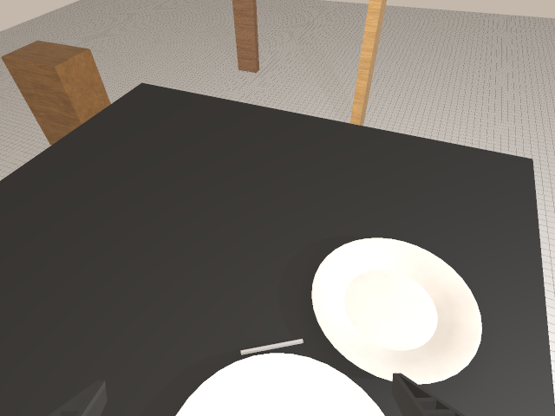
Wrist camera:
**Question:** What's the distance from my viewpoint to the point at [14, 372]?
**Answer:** 42.5 cm

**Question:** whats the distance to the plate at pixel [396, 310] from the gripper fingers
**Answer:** 37.2 cm

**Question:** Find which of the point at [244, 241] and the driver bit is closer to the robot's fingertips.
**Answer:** the driver bit

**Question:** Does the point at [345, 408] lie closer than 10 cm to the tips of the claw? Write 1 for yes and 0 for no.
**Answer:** 0

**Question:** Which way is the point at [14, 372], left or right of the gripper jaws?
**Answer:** left

